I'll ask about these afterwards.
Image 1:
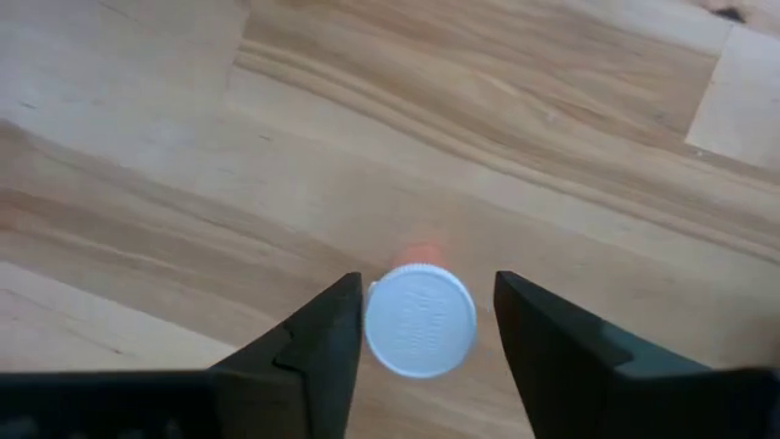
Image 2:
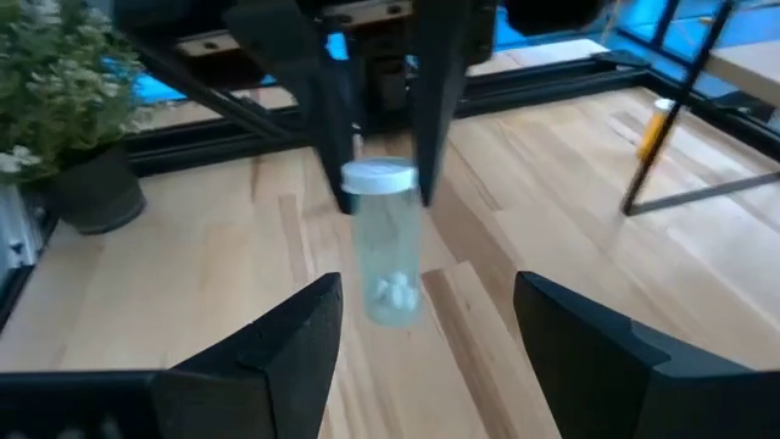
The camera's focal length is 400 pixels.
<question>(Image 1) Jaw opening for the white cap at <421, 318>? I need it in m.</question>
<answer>~0.026 m</answer>
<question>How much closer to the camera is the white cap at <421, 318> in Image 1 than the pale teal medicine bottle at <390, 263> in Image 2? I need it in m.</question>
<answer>0.056 m</answer>
